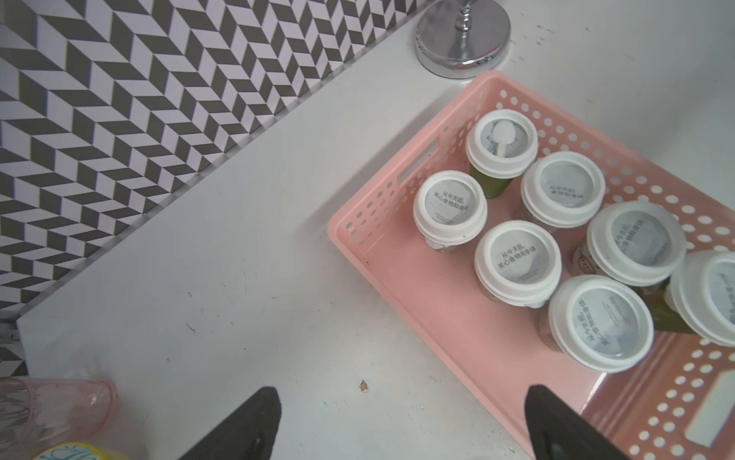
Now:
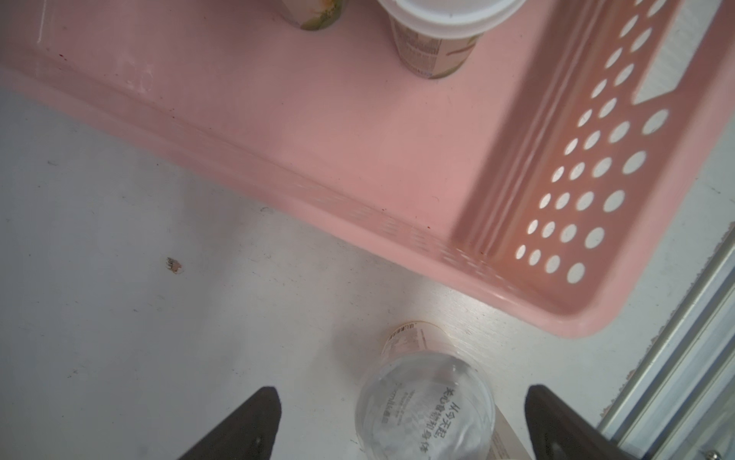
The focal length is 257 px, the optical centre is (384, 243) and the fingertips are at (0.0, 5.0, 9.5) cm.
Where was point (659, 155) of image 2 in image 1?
out of view
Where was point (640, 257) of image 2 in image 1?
out of view
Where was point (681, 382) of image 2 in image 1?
out of view
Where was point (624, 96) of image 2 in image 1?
[680, 426]
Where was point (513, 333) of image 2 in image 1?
out of view
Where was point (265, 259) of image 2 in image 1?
[419, 409]
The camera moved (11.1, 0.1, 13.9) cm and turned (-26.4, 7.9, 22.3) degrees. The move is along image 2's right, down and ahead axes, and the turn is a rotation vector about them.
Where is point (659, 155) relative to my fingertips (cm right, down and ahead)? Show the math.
Match in image 1: out of view, so can't triangulate
Depth by eye ≈ 9.2 cm
Right of the camera ≈ 9.8 cm
Down from the camera ≈ -3.0 cm
Offset = (right, down, depth) - fingertips = (9.8, -3.0, 9.2) - (0.0, 5.0, 9.5) = (9.8, -8.0, -0.3) cm
Is that point where the fingertips would close? no
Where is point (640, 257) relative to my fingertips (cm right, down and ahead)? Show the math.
Match in image 1: out of view, so can't triangulate
Depth by eye ≈ 9.3 cm
Right of the camera = (x - centre x) × depth / focal length = (640 - 384) × 9.3 / 257 = 9.3 cm
Down from the camera = (y - centre y) × depth / focal length = (257 - 243) × 9.3 / 257 = 0.5 cm
Offset = (right, down, depth) - fingertips = (9.3, 0.5, 9.3) - (0.0, 5.0, 9.5) = (9.3, -4.5, -0.2) cm
Is that point where the fingertips would close? no
